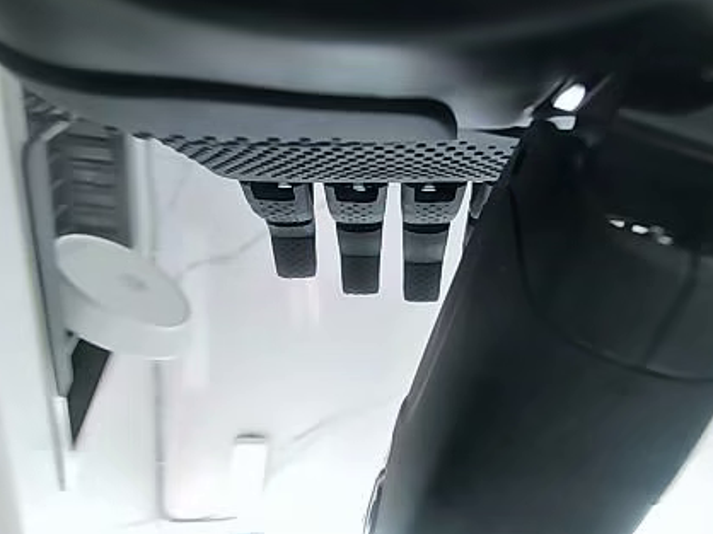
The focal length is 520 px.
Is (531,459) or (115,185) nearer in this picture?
(531,459)

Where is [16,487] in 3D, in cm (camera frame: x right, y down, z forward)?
(-23.0, 15.0, 36.7)

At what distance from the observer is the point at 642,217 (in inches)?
1.98

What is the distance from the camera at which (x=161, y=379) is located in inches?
38.07

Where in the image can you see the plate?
(121, 297)

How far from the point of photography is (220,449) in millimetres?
1078

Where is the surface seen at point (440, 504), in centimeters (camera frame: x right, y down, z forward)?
(1.2, 3.4, 7.3)

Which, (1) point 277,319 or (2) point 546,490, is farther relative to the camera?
(1) point 277,319

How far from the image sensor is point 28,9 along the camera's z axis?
54 millimetres

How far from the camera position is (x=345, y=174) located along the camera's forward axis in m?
0.11

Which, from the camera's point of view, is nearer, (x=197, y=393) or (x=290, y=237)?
(x=290, y=237)

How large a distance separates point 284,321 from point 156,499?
1.593ft

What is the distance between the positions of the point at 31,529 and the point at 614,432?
0.46m

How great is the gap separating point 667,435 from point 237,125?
0.213 ft

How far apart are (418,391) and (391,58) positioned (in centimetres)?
4.6

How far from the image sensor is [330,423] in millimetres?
1097

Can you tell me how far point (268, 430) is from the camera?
1081 millimetres

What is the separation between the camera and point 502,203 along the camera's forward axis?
6.1 centimetres
